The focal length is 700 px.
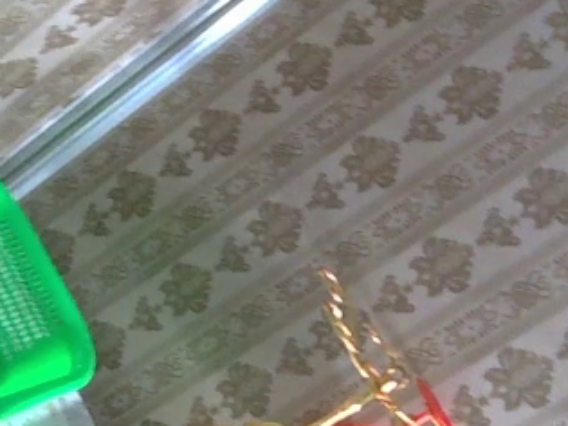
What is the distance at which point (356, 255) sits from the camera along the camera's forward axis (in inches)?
32.15

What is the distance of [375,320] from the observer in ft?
2.638

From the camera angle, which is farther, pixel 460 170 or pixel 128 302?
pixel 128 302

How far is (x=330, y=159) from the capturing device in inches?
32.81

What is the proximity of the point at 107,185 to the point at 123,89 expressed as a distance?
0.126 m

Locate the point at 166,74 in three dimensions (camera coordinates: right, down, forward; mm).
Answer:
(-149, -175, 880)

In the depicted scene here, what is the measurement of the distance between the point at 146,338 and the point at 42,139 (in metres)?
0.292

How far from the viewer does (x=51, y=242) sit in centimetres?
91.4

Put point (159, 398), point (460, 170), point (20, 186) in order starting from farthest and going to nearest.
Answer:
point (20, 186)
point (159, 398)
point (460, 170)

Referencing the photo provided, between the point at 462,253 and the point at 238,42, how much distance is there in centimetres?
36.9

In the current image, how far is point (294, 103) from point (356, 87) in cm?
7.5

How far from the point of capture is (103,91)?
0.880m

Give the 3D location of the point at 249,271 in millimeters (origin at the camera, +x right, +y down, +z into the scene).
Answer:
(-42, 70, 844)

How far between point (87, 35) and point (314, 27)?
0.269 meters

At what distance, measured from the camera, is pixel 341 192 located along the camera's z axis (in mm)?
827

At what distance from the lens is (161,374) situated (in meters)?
0.858

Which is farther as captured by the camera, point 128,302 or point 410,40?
point 128,302

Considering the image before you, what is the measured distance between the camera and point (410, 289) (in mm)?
798

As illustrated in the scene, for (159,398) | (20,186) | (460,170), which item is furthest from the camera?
(20,186)

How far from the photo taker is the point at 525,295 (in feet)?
2.523

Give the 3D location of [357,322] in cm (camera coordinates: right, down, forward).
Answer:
(8.0, 12.0, 78.6)

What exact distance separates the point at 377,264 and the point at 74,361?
349mm

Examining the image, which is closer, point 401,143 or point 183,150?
point 401,143
